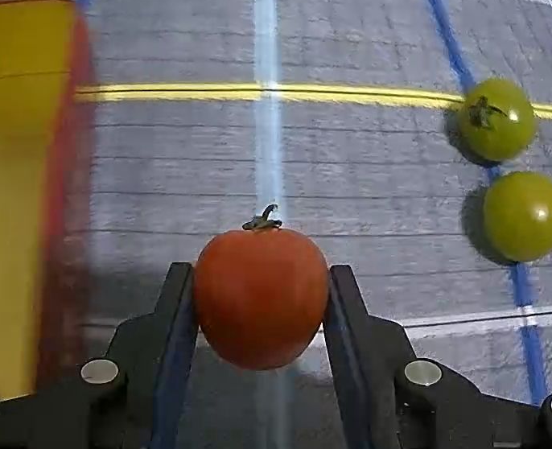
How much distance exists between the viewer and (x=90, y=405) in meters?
0.070

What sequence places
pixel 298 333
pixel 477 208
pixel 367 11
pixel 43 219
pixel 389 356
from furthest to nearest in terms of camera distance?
pixel 367 11
pixel 477 208
pixel 43 219
pixel 298 333
pixel 389 356

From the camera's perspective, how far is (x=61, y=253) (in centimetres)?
14.1

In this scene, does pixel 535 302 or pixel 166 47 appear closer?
pixel 535 302

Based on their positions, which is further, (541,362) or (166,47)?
(166,47)

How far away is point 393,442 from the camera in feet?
0.225

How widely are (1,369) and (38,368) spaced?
2.37 inches

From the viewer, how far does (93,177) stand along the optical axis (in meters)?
0.194

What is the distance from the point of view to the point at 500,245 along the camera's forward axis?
0.180 metres

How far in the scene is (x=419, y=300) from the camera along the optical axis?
18.4 cm

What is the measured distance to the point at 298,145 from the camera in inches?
8.30

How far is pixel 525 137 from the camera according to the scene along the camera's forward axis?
19.6 centimetres

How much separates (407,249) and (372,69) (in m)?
0.097

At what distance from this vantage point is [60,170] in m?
0.144

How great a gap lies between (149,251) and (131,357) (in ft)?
0.338

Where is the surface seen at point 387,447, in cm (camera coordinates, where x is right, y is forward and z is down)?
(1.7, 6.8, 3.4)

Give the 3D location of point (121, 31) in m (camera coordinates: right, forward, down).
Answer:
(-0.080, 0.233, -0.098)

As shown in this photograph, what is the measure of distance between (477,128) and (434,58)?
65mm

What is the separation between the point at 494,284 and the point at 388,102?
9.8 centimetres

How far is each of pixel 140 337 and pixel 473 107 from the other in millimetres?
173

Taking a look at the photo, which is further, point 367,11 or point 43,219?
point 367,11

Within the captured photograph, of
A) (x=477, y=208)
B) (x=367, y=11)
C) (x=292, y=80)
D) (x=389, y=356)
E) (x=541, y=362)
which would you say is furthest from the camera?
(x=367, y=11)

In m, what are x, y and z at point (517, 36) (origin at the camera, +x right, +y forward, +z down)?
(0.151, 0.262, -0.110)
